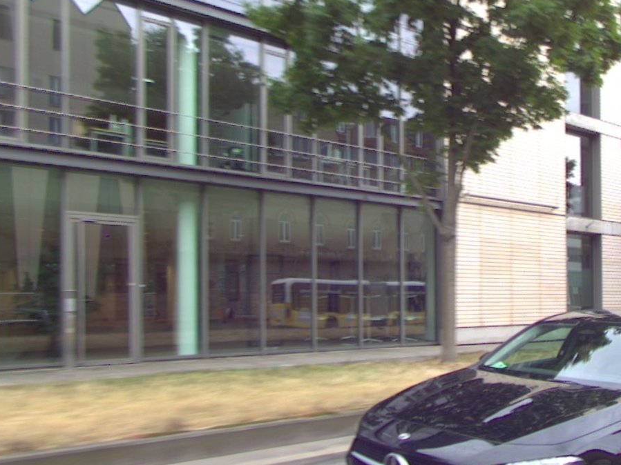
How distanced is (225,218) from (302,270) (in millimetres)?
14826

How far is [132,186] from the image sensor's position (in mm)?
15945

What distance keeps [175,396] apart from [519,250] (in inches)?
645

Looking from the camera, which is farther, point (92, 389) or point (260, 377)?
point (260, 377)

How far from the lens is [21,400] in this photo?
715 cm

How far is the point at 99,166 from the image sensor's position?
48.0 ft

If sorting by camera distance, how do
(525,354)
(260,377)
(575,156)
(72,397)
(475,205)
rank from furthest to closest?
(575,156) → (475,205) → (260,377) → (72,397) → (525,354)

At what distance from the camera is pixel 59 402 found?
7248mm

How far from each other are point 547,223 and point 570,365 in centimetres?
1905

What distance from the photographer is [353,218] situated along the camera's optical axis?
66.1 feet

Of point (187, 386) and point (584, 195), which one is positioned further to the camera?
point (584, 195)

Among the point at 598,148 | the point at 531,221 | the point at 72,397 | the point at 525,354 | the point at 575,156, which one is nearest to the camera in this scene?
the point at 525,354

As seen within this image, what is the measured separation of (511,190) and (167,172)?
11286mm

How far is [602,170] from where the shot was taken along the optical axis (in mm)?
24638

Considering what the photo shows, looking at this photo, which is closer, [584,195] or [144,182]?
[144,182]

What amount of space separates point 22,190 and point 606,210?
19361 millimetres

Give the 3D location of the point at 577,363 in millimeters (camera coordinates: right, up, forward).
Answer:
(2263, -1061, 5521)

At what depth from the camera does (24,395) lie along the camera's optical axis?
805 centimetres

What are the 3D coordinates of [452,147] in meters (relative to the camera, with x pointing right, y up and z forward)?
(2.70, 1.56, 12.92)

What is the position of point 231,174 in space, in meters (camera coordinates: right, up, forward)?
(-1.76, 1.25, 16.34)

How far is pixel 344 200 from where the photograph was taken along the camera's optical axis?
18.6 meters

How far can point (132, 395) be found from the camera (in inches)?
304

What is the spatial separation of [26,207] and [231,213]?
4.70 m
